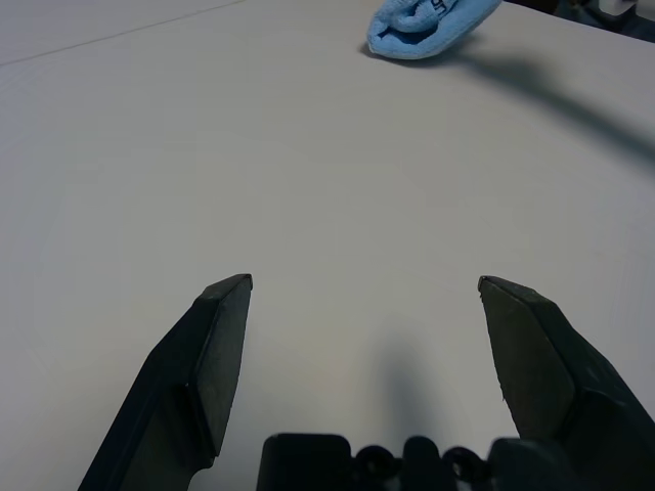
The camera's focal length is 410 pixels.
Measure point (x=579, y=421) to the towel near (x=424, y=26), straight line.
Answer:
39.0 cm
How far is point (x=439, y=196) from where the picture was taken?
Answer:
25.1 cm
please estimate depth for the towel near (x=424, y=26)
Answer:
37.6 cm
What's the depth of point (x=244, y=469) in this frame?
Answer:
13.8 cm
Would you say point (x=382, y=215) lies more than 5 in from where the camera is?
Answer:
yes
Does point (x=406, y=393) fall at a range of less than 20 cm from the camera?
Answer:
yes
